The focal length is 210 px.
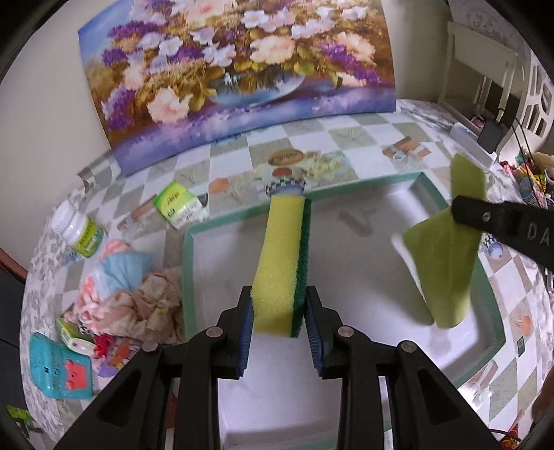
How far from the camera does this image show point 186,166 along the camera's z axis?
1.066ft

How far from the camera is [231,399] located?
149 mm

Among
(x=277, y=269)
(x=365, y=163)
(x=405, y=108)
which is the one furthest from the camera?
(x=405, y=108)

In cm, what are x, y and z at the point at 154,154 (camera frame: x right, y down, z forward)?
(-23.5, -16.2, 34.2)

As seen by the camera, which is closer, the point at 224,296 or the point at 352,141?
the point at 224,296

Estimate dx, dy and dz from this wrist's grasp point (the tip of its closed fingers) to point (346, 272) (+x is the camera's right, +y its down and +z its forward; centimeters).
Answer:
(6.9, -0.1, 6.5)

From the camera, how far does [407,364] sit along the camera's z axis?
54 mm

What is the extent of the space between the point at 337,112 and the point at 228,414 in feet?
1.559

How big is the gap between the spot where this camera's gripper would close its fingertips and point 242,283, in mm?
83

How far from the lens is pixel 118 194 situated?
13.11 inches

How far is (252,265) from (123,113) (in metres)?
0.376

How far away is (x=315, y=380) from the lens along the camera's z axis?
0.150 m

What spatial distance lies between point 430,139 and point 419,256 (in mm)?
292

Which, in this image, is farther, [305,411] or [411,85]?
[411,85]

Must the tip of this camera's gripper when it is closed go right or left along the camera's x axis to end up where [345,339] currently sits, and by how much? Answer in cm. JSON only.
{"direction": "right", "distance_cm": 2.7}

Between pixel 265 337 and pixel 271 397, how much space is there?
58mm

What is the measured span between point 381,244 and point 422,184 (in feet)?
0.350

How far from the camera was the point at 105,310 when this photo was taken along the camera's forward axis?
14.2 cm

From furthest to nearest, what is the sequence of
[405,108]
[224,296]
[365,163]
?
[405,108] > [365,163] > [224,296]

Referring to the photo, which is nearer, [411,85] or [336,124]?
[336,124]

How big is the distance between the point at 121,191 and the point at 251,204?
11.51 inches

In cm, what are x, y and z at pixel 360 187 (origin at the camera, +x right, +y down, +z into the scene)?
(9.6, -5.7, 22.3)

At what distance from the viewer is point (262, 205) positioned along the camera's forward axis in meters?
0.220

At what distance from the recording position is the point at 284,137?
12.72 inches

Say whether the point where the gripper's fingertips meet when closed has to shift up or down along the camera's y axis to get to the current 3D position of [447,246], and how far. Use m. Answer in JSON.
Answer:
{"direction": "up", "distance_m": 0.028}

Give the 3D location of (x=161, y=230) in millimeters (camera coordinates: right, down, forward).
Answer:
(-157, -11, 262)

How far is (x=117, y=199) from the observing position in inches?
12.81
